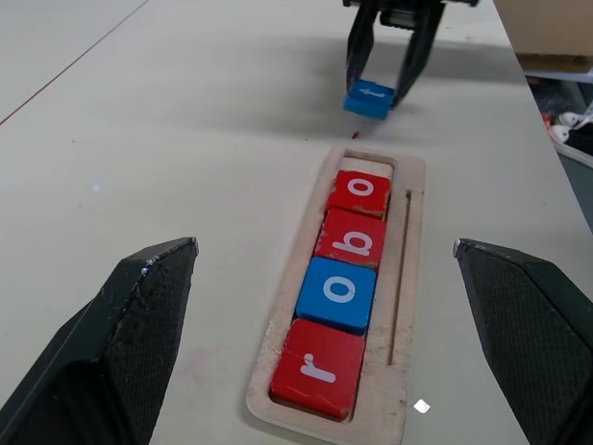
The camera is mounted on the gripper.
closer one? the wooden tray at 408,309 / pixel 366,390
Pixel 366,390 is in front.
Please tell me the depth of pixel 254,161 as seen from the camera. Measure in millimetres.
It's roughly 242 millimetres from the lens.
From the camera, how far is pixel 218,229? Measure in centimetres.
20.4 centimetres, roughly.
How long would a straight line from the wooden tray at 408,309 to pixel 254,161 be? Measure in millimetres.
Estimated: 131 millimetres.
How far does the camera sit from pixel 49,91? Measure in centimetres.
Somewhere near 29.3 centimetres.
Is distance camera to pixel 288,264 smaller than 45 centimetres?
Yes
